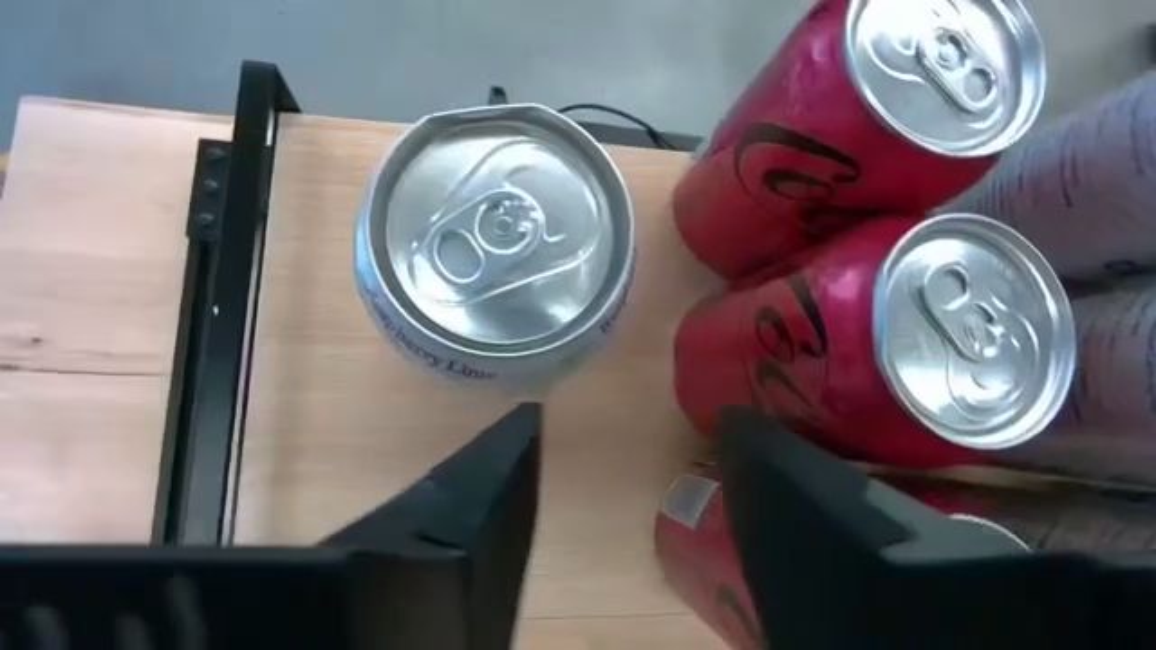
The longest visible dimension of the red can at pixel (896, 345) is 12.5 centimeters.
The silver can at pixel (495, 219) measures 6.2 centimeters across.
From where the picture was taken, the red can at pixel (896, 345) is about 12.8 centimeters away.
The physical width of the red can at pixel (896, 345) comes out to 5.9 centimeters.
